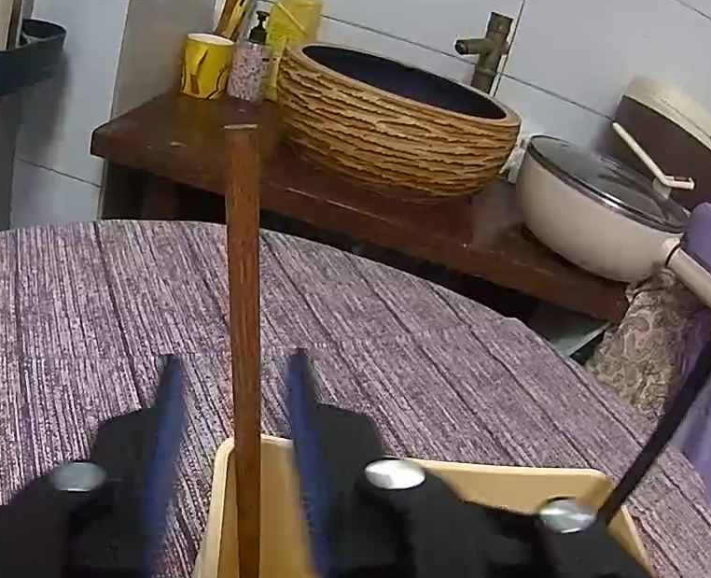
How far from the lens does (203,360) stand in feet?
1.29

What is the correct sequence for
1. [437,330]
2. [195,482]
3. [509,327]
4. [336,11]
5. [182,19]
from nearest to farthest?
[195,482] → [437,330] → [509,327] → [182,19] → [336,11]

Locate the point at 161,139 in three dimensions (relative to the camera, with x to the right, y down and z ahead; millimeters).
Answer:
(-260, -202, 724)

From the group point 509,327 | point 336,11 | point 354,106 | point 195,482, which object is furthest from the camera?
point 336,11

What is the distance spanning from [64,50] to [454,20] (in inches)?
28.01

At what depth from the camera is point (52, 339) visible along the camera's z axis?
1.152 ft

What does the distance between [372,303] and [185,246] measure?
0.599 ft

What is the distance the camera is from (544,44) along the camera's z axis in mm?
1014

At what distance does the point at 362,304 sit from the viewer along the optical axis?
0.53 metres

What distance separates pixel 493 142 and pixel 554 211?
12.6 cm

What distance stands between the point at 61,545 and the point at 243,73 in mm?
985

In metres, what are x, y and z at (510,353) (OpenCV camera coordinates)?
(0.153, 0.064, 0.543)

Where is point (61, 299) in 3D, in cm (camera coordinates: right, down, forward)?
(-21.8, 1.2, 38.8)

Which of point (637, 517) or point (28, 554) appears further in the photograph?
point (637, 517)

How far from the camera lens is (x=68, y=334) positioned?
1.191ft

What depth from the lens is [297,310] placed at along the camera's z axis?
0.49 meters

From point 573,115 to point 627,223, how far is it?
47.3 centimetres

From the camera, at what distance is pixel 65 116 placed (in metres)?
0.74

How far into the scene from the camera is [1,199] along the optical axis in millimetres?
783

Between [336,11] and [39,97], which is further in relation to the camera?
[336,11]

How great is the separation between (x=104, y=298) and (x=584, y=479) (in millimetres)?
358

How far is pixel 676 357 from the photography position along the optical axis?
755 mm

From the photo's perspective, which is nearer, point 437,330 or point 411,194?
point 437,330
